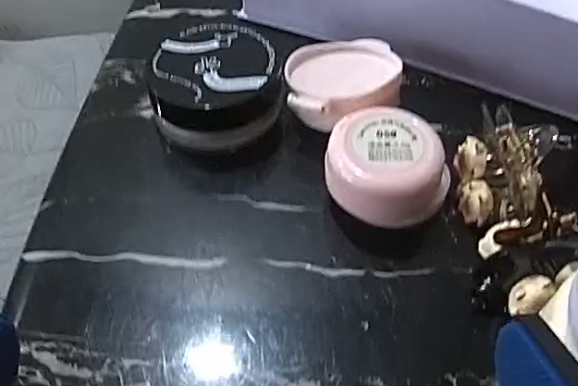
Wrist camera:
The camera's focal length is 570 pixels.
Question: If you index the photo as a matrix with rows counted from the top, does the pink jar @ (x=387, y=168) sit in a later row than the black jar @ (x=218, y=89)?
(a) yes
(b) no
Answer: (a)

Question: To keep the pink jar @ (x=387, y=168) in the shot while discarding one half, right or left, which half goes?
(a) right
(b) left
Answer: (b)

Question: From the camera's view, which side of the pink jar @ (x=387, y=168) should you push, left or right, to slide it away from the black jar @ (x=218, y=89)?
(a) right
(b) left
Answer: (b)

